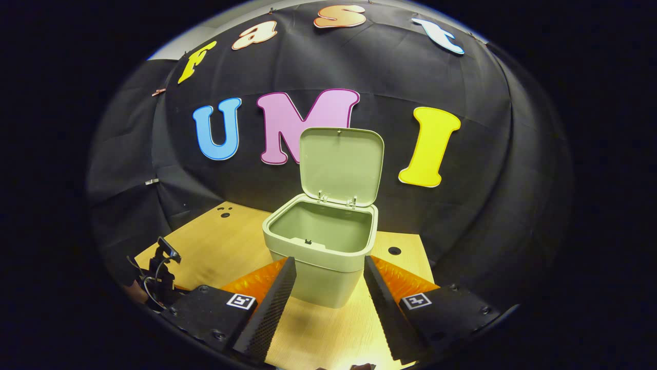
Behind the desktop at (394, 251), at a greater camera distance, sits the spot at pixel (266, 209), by 19.3 cm.
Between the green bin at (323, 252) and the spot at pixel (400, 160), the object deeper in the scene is the spot at pixel (400, 160).
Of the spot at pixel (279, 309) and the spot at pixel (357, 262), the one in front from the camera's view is the spot at pixel (279, 309).
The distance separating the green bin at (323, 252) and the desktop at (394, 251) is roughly 46.3 cm.
